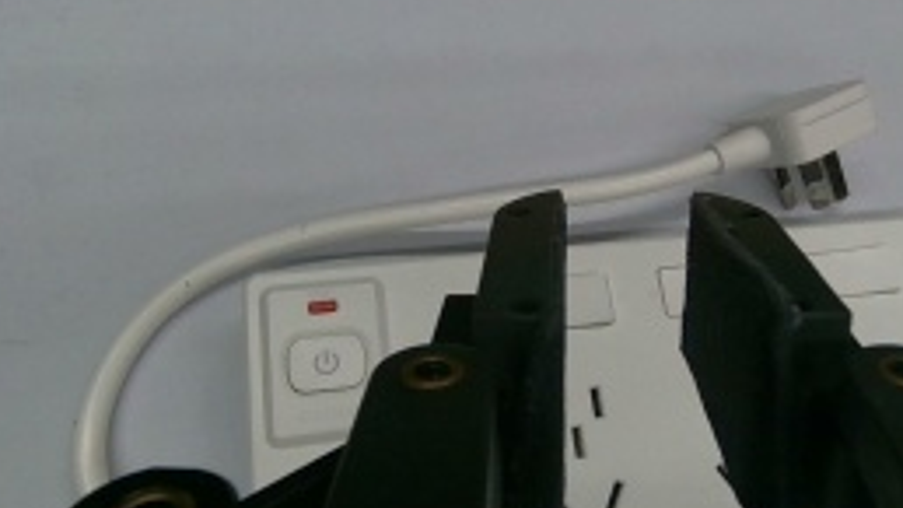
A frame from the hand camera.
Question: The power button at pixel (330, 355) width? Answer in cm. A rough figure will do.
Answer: 2 centimeters or so.

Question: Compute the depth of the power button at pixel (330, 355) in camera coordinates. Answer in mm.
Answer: 180 millimeters, roughly.

